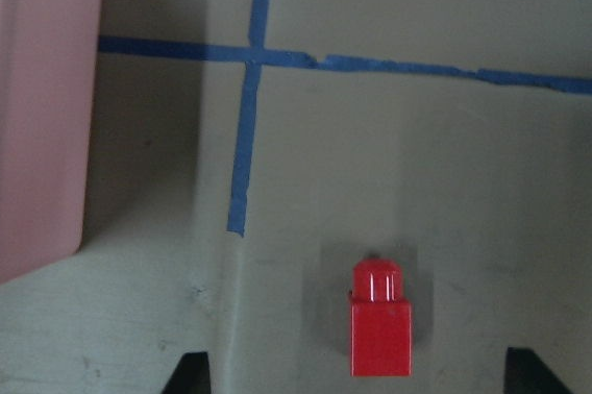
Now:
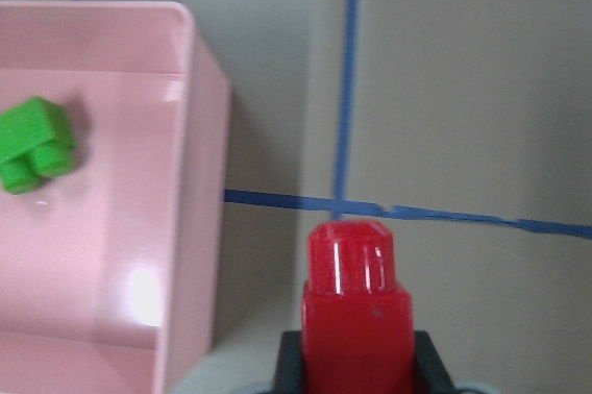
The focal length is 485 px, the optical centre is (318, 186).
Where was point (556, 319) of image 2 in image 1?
[522, 189]
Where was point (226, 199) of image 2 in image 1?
[101, 49]
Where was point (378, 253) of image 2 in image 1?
moved
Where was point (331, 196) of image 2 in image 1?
[247, 44]
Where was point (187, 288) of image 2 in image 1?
[30, 136]
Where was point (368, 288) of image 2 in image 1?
moved
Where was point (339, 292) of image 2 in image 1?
moved
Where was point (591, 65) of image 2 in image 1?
out of view
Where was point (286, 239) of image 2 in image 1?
[186, 99]
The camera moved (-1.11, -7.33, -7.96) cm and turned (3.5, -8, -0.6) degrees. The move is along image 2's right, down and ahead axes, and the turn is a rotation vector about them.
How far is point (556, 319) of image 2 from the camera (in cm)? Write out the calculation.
In image 1: (522, 189)
Lens distortion: small
With the camera's turn undone = (522, 189) rotated by (-3.5, 8, 0.6) degrees = (608, 223)
Parallax in y = 223 − 319 = -96 px
Pixels from centre = 223 − 186 = 37 px
Depth = (focal length × move down − pixels from centre × move ahead) / parallax = (485 × (-7.33) − 37 × (-7.96)) / (-96) = (-3555.05 − (-294.52)) / (-96) = -3260.53 / (-96) = 34.0 cm
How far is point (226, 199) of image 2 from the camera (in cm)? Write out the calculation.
In image 1: (101, 49)
Lens distortion: small
With the camera's turn undone = (101, 49) rotated by (-3.5, 8, 0.6) degrees = (182, 85)
Parallax in y = 85 − 199 = -114 px
Pixels from centre = 85 − 186 = -101 px
Depth = (focal length × move down − pixels from centre × move ahead) / parallax = (485 × (-7.33) − (-101) × (-7.96)) / (-114) = (-3555.05 − 803.96) / (-114) = -4359.01 / (-114) = 38.2 cm
